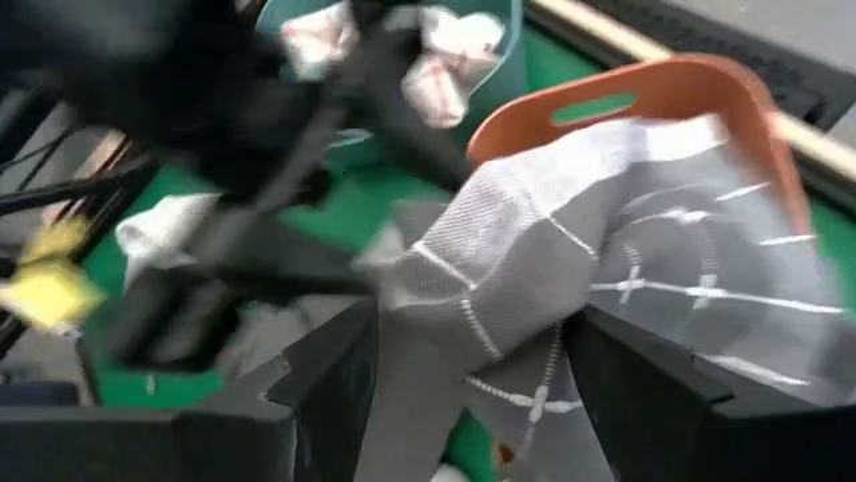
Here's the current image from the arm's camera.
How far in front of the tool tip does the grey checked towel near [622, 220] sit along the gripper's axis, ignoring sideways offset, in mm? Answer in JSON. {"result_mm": 15}
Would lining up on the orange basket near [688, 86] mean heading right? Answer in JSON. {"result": true}
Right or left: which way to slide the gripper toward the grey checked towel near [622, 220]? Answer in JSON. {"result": "right"}
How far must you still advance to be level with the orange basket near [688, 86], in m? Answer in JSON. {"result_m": 0.225}
